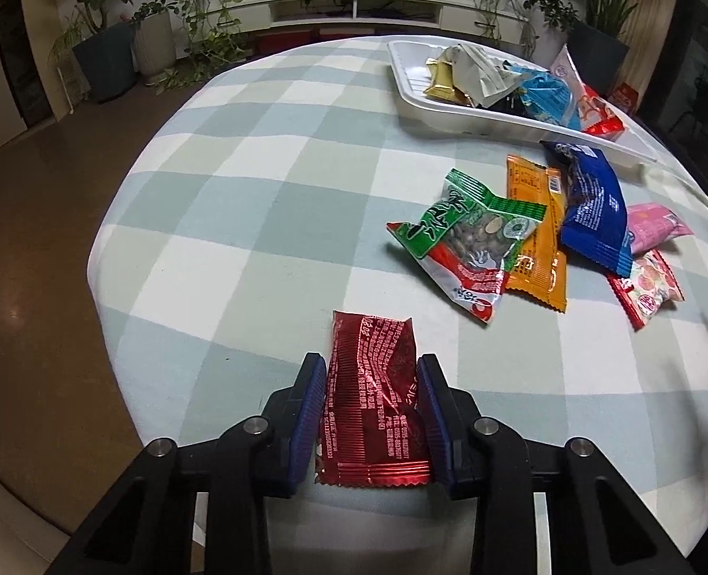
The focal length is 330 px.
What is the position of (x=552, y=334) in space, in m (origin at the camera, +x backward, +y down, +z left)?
(-0.136, 0.023, -0.096)

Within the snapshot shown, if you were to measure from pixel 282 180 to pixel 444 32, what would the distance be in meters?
2.053

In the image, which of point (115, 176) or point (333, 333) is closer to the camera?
point (333, 333)

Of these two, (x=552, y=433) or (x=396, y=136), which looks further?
(x=396, y=136)

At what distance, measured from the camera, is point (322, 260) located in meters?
0.156

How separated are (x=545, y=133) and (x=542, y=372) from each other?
0.610 ft

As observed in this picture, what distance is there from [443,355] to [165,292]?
0.445 feet

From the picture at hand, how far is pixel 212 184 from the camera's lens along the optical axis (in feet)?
0.616

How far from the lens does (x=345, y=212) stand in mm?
174

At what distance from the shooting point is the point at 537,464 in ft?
0.199

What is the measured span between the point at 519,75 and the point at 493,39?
1.888 metres

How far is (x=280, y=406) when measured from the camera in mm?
84

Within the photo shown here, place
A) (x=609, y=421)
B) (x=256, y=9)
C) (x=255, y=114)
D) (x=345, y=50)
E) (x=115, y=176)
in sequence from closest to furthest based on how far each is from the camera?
(x=609, y=421)
(x=255, y=114)
(x=345, y=50)
(x=115, y=176)
(x=256, y=9)

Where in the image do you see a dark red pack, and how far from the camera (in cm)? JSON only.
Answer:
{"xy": [372, 398], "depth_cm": 10.0}

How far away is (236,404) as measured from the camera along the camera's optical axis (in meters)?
0.117

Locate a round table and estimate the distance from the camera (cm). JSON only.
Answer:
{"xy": [275, 165], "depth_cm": 19.8}

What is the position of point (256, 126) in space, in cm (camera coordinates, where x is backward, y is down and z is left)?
(-22.7, -12.6, 7.8)

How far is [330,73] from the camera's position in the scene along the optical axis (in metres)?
0.293

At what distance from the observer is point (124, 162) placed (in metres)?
1.057
